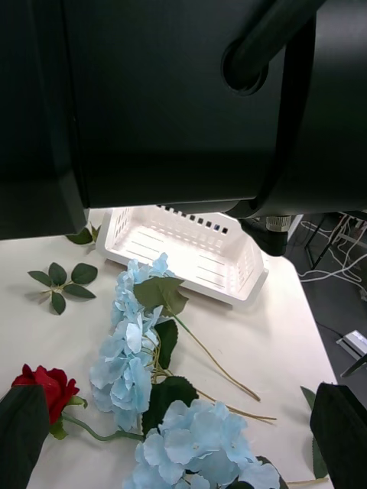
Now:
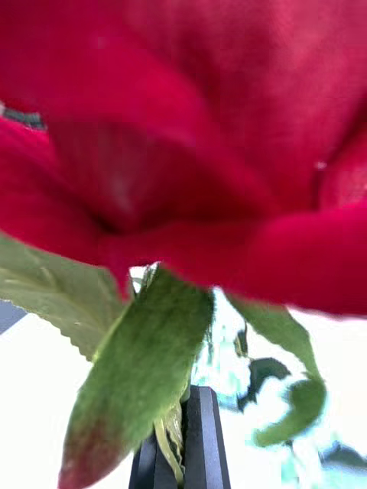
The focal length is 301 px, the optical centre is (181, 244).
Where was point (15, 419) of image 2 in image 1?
out of view
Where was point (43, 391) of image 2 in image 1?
out of view
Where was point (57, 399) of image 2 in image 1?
out of view
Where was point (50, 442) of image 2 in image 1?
out of view
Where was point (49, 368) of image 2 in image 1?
out of view
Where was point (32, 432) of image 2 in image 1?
out of view
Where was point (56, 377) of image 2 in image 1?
out of view
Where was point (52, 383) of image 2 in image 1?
out of view
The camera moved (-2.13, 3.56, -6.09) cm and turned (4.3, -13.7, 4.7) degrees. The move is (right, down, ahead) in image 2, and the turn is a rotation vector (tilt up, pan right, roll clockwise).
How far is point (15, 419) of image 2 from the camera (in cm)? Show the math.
Same point in image 1: out of view, so can't triangulate
Depth ≈ 36.0 cm
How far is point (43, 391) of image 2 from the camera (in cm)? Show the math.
Same point in image 1: out of view, so can't triangulate
Depth ≈ 39.7 cm
